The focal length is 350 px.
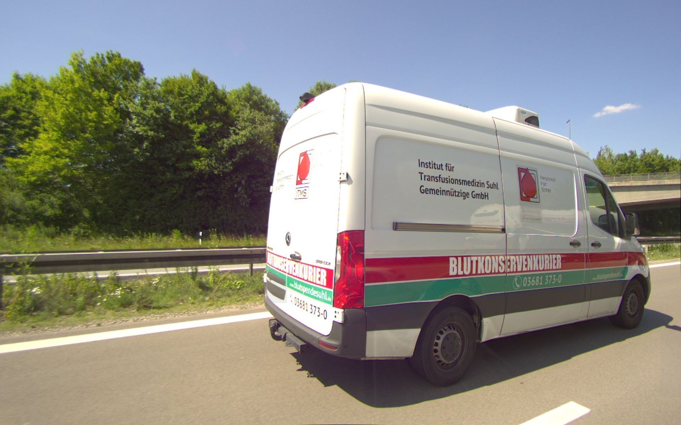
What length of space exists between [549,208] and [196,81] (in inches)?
145

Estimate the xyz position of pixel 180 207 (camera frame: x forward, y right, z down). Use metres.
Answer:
(26.61, -12.40, -0.55)

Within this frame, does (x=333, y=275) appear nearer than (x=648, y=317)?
Yes

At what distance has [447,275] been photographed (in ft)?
10.4

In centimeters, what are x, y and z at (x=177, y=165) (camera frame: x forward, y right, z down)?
(2742, -1300, -376)

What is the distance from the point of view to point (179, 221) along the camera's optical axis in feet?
86.7

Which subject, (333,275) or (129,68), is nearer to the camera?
(129,68)

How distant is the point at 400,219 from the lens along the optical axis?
9.74 feet

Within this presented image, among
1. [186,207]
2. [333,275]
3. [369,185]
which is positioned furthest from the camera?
[186,207]

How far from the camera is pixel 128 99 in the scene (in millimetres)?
1988

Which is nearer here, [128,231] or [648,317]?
[648,317]

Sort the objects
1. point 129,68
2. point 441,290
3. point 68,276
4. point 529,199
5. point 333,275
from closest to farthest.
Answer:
point 129,68, point 333,275, point 441,290, point 529,199, point 68,276

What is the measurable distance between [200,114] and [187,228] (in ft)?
87.4

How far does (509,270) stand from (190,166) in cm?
2814

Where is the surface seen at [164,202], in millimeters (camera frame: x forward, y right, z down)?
(26247, -13441, -948)

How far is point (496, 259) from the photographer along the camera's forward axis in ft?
11.9

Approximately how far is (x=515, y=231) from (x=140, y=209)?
27.3 meters

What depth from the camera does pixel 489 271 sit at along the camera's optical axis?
11.2ft

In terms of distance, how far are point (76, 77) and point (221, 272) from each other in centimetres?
128

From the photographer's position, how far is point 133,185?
2614cm

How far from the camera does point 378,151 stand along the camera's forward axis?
9.68 ft

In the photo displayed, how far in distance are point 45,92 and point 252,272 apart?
4.71ft

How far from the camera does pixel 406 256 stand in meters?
2.98
